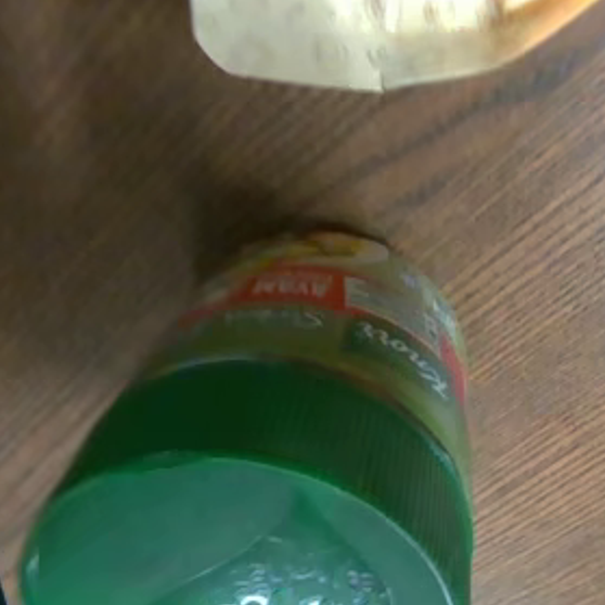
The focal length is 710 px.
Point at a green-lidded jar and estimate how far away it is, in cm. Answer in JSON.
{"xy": [248, 558], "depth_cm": 9.4}
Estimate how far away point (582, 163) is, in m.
0.146
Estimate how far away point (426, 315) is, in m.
0.135
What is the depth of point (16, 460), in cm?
20.2
